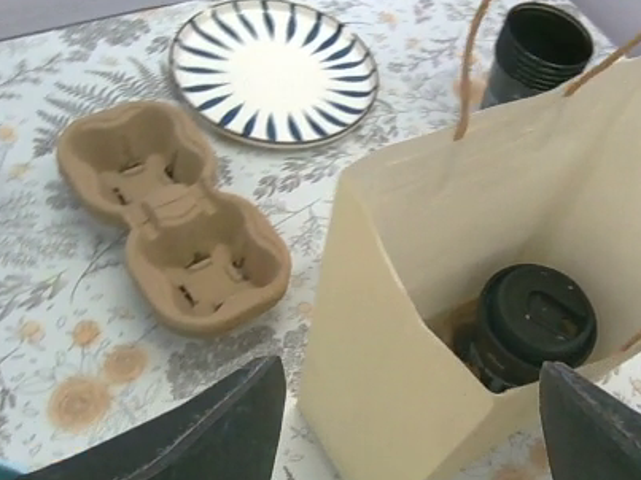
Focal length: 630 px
1. To turn away from the round black lid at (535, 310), should the wrist camera pan left or right?
left
2. Hooking the paper bag at (609, 181) and towing it rightward across the picture would take it which way, away from the centre or toward the centre?
away from the centre
